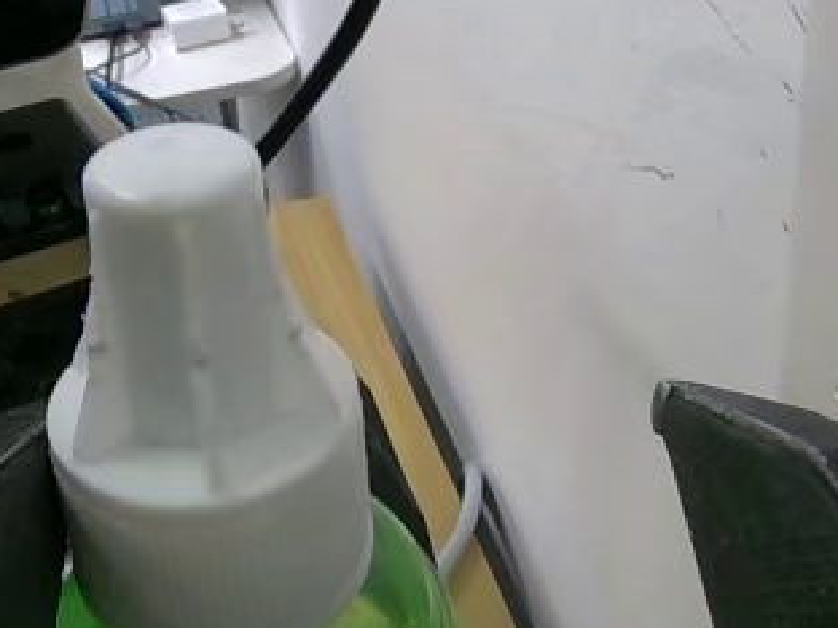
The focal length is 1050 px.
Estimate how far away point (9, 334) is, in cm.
15.7
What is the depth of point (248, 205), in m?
0.082
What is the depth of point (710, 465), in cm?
10.0
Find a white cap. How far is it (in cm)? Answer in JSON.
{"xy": [208, 425], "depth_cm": 8.7}
